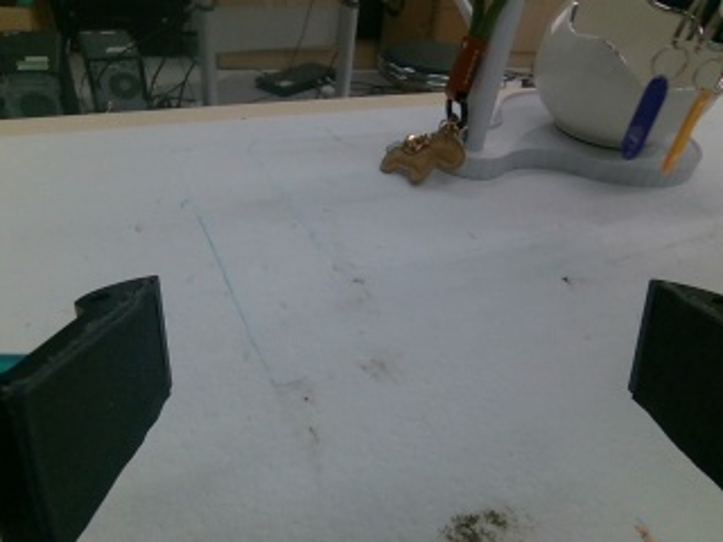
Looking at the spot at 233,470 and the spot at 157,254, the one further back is the spot at 157,254.
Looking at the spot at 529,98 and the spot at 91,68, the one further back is the spot at 91,68.
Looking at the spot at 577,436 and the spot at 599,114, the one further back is the spot at 599,114.
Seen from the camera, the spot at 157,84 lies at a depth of 208 centimeters.
